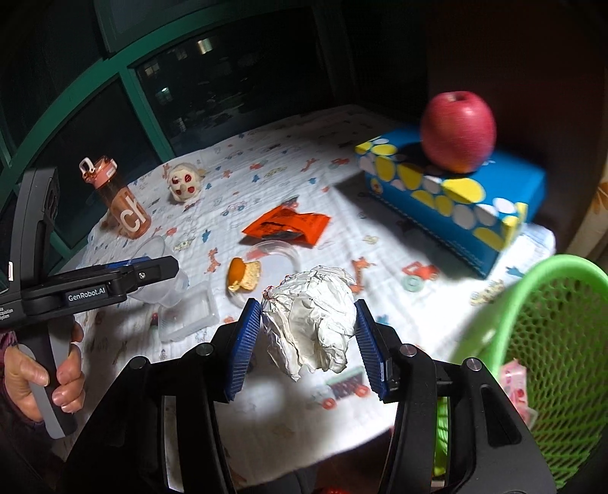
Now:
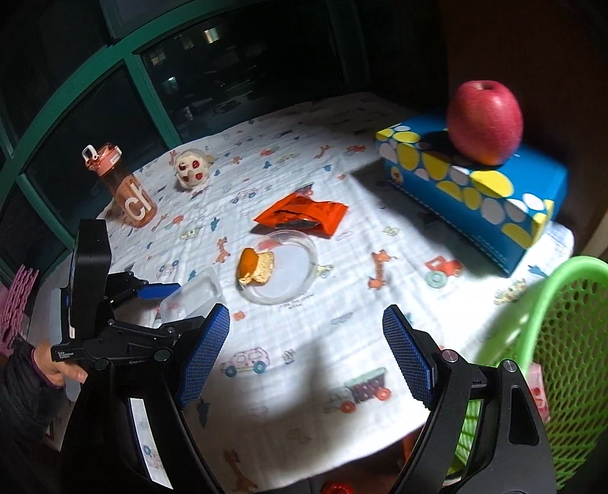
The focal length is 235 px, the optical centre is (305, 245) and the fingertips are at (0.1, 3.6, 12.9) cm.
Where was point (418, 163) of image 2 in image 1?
[394, 174]
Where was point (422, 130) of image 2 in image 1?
[400, 142]
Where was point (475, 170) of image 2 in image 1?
[447, 179]
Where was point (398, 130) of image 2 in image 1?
[376, 143]
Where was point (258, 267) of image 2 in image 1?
[246, 276]
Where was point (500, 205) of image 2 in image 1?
[470, 210]
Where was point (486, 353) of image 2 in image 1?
[462, 353]
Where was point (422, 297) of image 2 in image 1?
[398, 301]
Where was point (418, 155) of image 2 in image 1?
[394, 166]
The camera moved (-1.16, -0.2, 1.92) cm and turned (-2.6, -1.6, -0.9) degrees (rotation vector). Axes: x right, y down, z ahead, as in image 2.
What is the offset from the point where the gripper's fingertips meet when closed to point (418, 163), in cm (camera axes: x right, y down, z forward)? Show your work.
Same point in image 1: (394, 174)
Lens distortion: too large to triangulate
Depth by eye: about 22.5 cm
Right of the camera: about 12.4 cm
Down from the camera: about -9.0 cm
Offset = (right, down, depth) - fingertips = (12.4, -9.0, 22.5) - (0.1, 3.6, 12.9) = (12.3, -12.6, 9.6) cm
Between the fingers? no
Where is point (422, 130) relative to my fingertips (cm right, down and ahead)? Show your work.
Same point in image 1: (400, 142)
Lens distortion: too large to triangulate
Depth by eye: about 24.1 cm
Right of the camera: about 14.6 cm
Down from the camera: about -14.3 cm
Offset = (right, down, depth) - fingertips = (14.6, -14.3, 24.1) - (0.1, 3.6, 12.9) = (14.5, -17.9, 11.2) cm
Between the fingers? no
